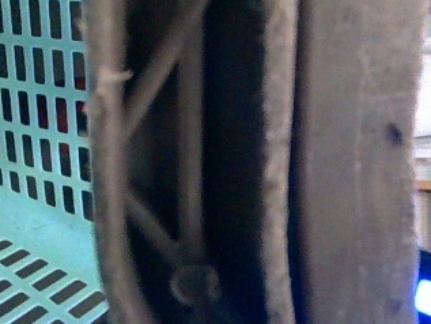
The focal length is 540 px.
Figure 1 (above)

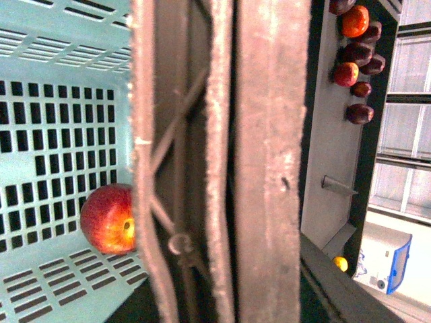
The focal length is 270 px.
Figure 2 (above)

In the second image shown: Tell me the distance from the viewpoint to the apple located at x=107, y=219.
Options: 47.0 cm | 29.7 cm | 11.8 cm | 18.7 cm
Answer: 29.7 cm
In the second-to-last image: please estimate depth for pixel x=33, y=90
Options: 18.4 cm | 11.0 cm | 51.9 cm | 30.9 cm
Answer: 30.9 cm
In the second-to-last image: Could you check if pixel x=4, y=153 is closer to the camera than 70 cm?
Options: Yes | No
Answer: Yes
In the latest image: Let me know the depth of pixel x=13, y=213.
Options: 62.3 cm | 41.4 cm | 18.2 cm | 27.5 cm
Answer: 27.5 cm
